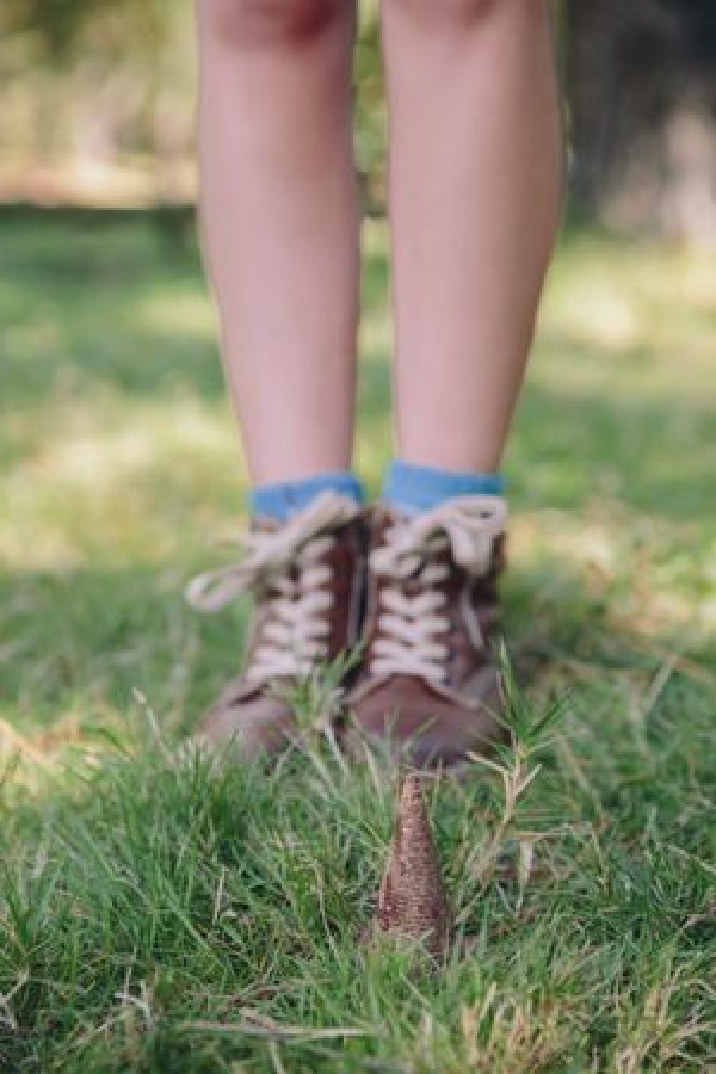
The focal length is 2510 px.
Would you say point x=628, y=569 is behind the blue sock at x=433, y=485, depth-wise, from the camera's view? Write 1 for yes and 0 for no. 1
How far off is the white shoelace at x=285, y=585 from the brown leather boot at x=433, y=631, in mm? 104 mm
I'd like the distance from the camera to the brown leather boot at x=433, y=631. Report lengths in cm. 161.0 cm
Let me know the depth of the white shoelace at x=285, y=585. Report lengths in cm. 163.9 cm
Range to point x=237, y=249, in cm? 168.0 cm
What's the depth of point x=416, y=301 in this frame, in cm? 160.9 cm
